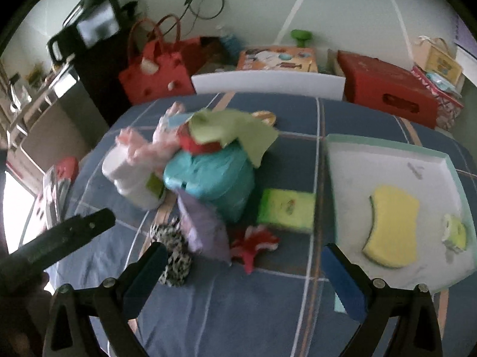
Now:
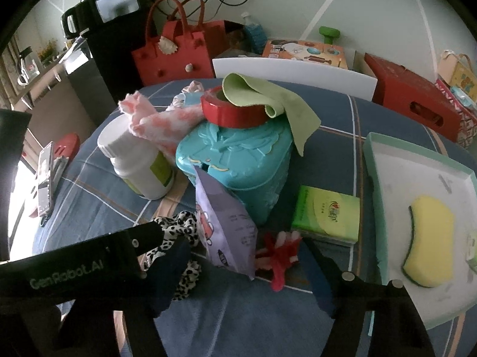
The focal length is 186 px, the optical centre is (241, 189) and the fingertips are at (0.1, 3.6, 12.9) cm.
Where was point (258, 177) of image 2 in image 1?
[219, 189]
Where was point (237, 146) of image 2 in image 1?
[205, 167]
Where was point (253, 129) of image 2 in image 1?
[215, 153]
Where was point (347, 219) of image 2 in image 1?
[302, 213]
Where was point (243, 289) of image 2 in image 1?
[226, 273]
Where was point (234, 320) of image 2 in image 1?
[220, 300]
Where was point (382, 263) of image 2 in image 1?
[340, 247]
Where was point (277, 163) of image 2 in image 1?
[234, 177]
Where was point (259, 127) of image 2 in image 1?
[219, 151]
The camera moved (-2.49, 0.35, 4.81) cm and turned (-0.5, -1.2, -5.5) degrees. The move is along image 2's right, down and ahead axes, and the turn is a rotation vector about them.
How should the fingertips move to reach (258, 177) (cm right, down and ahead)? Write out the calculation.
In image 1: (219, 189)
Lens distortion: small
With the camera's turn undone = (219, 189) rotated by (0.5, 1.2, 5.5) degrees = (223, 185)
Disparity in x = 223 - 258 = -35 px
Pixels from centre = 223 - 241 = -18 px
Depth = (focal length * move right - pixels from centre * move ahead) / disparity = (186 * (-2.49) - (-18) * 4.81) / (-35) = (-463.14 - (-86.58)) / (-35) = -376.56 / (-35) = 10.8 cm
Right of the camera = (x - centre x) * depth / focal length = (258 - 241) * 10.8 / 186 = 1.0 cm
Down from the camera = (y - centre y) * depth / focal length = (177 - 189) * 10.8 / 186 = -0.7 cm
From the fingertips = (right, down, depth) - fingertips = (1.0, -0.7, 10.8) - (0.1, 3.6, 12.9) = (0.9, -4.3, -2.1) cm
Is that point where the fingertips would close? no
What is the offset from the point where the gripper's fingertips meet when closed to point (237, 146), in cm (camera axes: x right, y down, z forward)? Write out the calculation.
In image 1: (205, 167)
Lens distortion: small
With the camera's turn undone = (205, 167) rotated by (0.5, 1.2, 5.5) degrees = (211, 162)
Disparity in x = 211 - 237 = -26 px
Pixels from centre = 211 - 241 = -30 px
Depth = (focal length * move right - pixels from centre * move ahead) / disparity = (186 * (-2.49) - (-30) * 4.81) / (-26) = (-463.14 - (-144.3)) / (-26) = -318.84 / (-26) = 12.3 cm
Right of the camera = (x - centre x) * depth / focal length = (237 - 241) * 12.3 / 186 = -0.3 cm
Down from the camera = (y - centre y) * depth / focal length = (146 - 189) * 12.3 / 186 = -2.8 cm
From the fingertips = (right, down, depth) - fingertips = (-0.3, -2.8, 12.3) - (0.1, 3.6, 12.9) = (-0.4, -6.4, -0.6) cm
Is that point where the fingertips would close? no
